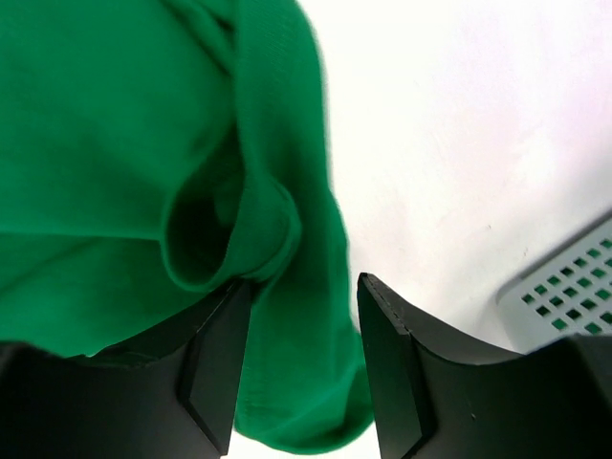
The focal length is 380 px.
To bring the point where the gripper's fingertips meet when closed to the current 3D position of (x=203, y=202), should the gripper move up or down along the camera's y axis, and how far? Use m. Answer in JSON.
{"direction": "up", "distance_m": 0.030}

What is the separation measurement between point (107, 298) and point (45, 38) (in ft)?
0.282

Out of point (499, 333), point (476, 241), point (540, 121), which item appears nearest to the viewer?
point (540, 121)

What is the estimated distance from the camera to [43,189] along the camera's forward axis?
0.111 meters

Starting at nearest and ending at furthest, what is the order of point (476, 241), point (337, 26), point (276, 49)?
1. point (276, 49)
2. point (337, 26)
3. point (476, 241)

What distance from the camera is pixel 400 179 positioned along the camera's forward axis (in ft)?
0.616

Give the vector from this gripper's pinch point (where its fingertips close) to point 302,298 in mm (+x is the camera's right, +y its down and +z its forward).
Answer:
(0, 10, 13)

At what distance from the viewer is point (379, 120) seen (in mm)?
165

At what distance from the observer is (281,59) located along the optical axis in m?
0.116

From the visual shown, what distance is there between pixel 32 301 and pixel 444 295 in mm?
233

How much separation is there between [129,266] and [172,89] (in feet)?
0.214

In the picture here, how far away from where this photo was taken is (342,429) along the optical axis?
238mm

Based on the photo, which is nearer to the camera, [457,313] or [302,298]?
[302,298]

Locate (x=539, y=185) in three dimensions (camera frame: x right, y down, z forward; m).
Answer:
(0.144, -0.025, 0.227)

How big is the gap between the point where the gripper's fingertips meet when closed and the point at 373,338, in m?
0.044

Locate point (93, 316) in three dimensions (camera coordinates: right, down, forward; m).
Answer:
(-0.077, 0.032, 0.138)

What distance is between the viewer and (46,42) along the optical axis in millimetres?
99

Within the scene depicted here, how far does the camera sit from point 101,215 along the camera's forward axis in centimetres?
12.2

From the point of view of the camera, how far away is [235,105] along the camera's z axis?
115 mm

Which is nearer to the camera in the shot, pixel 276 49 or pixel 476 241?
pixel 276 49

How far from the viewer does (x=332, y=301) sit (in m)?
0.170

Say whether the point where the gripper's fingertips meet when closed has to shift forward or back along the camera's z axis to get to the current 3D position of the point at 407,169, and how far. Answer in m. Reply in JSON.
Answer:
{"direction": "forward", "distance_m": 0.037}

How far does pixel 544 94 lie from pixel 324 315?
0.508ft

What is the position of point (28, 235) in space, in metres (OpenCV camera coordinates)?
(-0.091, 0.003, 0.124)

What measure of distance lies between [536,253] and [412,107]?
0.172 m

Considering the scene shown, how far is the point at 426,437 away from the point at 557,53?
0.189 metres

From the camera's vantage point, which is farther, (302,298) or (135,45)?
(302,298)
